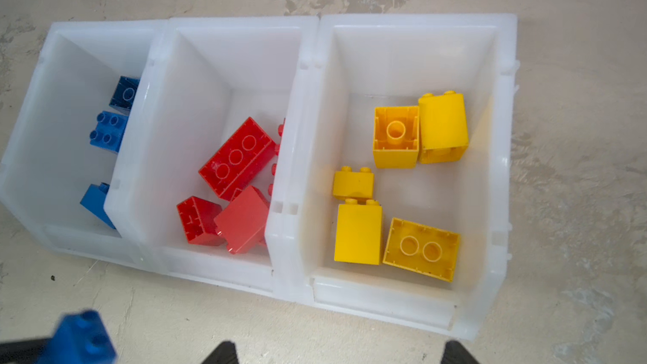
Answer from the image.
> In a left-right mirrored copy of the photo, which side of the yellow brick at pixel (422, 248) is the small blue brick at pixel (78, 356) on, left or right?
right
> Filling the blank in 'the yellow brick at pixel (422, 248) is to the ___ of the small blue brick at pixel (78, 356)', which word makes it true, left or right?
right
